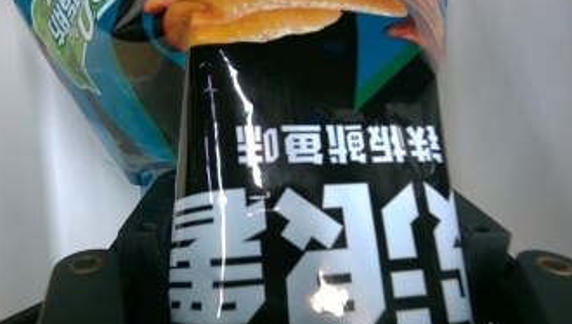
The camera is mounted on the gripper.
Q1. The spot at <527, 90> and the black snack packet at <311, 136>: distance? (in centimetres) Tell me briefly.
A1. About 12.1 cm, straight-line.

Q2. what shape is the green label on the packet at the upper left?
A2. leaf-like

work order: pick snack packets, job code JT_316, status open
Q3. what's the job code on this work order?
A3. JT_316

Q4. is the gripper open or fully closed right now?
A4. it's open, with its jaws spread apart on either side of the frame.

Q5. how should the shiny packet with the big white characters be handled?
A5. grip it gently so the packaging doesn't burst and the contents don't get crushed.

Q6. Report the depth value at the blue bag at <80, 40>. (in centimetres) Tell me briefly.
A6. 7.5 cm.

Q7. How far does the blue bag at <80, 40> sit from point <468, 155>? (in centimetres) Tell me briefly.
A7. That's roughly 16.0 cm.

